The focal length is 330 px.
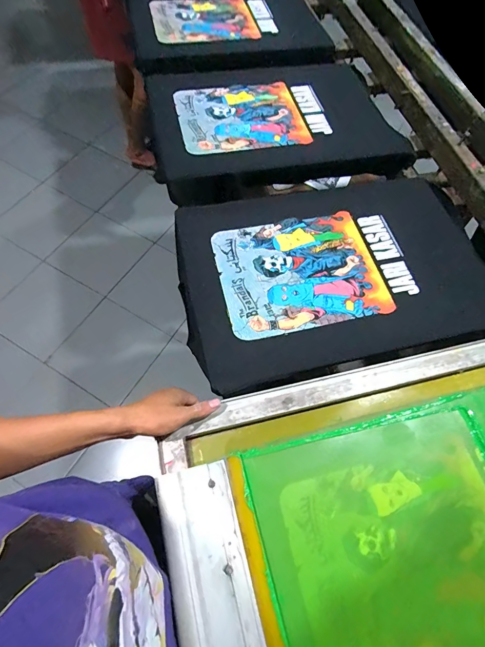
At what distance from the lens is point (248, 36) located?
1.049 metres

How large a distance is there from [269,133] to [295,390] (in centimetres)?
65.6

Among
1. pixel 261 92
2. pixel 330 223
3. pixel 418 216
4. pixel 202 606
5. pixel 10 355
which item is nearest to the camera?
pixel 202 606

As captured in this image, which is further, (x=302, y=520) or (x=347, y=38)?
(x=347, y=38)

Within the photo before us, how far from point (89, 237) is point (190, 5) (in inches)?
45.13

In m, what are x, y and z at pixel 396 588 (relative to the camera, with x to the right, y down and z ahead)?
(0.205, 0.355, 0.445)

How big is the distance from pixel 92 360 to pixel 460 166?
4.925 ft

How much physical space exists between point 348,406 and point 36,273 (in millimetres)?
1764

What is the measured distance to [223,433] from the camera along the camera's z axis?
523 mm

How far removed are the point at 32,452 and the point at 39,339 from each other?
4.715ft

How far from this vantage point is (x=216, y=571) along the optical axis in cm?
41.1

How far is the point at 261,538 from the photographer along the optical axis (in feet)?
1.507

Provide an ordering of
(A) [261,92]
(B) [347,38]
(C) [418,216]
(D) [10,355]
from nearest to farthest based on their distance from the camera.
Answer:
(C) [418,216] < (A) [261,92] < (B) [347,38] < (D) [10,355]

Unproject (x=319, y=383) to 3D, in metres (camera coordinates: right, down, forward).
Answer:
(0.125, 0.097, 0.540)

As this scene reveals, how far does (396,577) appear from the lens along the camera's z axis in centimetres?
44.9

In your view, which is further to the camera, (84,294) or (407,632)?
(84,294)

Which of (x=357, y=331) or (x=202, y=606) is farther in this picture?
(x=357, y=331)

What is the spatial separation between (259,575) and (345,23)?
4.891ft

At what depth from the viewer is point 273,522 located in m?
0.469

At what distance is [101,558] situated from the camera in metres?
0.277

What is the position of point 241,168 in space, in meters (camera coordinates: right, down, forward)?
(-0.002, -0.389, 0.835)

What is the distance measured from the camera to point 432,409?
1.816 ft

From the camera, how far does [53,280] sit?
68.12 inches
